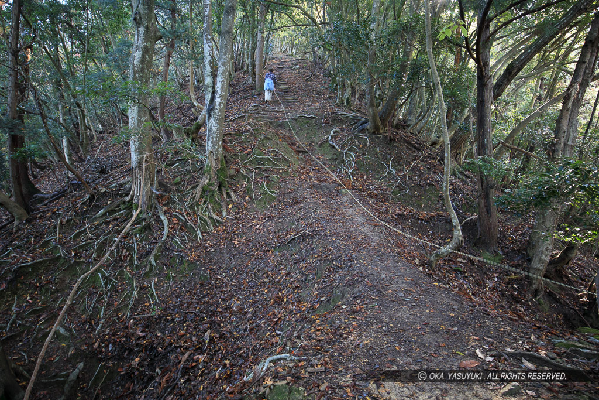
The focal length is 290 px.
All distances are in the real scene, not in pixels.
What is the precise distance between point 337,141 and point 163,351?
8.73 metres

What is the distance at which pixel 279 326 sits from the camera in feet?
16.1

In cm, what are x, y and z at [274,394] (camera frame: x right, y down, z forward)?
(-28, 215, 323)

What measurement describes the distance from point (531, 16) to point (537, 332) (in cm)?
935

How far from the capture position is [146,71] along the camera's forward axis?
21.7 ft

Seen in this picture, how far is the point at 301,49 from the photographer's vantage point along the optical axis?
28.3 metres

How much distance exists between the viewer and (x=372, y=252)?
593 cm

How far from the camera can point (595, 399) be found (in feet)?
8.60

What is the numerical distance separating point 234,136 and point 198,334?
21.7 feet

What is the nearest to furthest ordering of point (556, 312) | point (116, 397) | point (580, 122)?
1. point (116, 397)
2. point (556, 312)
3. point (580, 122)

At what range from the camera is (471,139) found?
790 cm

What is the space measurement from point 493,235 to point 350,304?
16.4ft

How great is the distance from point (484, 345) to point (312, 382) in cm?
222

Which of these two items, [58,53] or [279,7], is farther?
[279,7]

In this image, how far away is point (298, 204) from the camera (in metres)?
8.04

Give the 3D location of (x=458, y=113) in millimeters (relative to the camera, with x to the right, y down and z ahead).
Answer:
(5597, -3051, 10266)

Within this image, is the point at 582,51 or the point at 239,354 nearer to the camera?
the point at 239,354

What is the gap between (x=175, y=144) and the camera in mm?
8125

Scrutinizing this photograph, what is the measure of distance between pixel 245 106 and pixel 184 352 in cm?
1038

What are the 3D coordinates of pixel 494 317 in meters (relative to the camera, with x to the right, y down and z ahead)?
(2.93, 1.77, 4.38)

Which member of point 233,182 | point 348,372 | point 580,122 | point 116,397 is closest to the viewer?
point 348,372

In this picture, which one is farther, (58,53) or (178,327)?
(58,53)

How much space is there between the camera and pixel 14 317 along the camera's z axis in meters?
5.37
